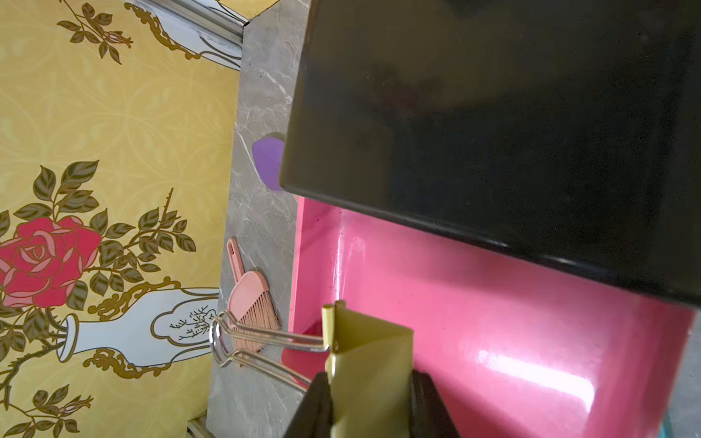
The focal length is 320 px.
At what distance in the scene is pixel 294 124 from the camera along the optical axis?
0.558 ft

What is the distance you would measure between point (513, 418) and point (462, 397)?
0.96 inches

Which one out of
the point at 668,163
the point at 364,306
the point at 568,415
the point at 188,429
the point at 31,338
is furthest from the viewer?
the point at 188,429

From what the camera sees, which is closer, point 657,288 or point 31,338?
point 657,288

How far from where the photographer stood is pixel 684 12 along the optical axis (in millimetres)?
68

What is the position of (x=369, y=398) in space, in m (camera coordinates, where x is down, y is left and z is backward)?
(0.044, -0.006, -0.087)

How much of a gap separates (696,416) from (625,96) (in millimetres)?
220

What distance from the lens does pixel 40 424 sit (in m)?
0.500

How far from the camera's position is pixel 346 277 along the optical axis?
21.6 centimetres

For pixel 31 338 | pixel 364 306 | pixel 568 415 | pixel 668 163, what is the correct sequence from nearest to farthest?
1. pixel 668 163
2. pixel 568 415
3. pixel 364 306
4. pixel 31 338

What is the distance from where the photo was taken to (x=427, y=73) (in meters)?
0.115

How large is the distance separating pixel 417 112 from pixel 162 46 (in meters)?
0.663

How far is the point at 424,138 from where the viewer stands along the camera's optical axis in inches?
4.50

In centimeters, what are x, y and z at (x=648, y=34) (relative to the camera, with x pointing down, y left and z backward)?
(-4.1, -7.2, -7.2)

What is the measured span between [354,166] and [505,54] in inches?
2.65

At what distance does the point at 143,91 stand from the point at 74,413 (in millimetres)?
497

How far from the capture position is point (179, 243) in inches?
24.74

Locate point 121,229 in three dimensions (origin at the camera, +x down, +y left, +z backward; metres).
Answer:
(0.015, 0.387, -0.566)

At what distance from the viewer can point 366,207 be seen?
13.2cm

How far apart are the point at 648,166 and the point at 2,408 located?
0.725 m

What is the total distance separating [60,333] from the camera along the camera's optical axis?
51.5 centimetres

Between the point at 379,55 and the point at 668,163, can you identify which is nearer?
the point at 668,163

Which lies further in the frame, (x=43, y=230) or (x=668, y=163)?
(x=43, y=230)
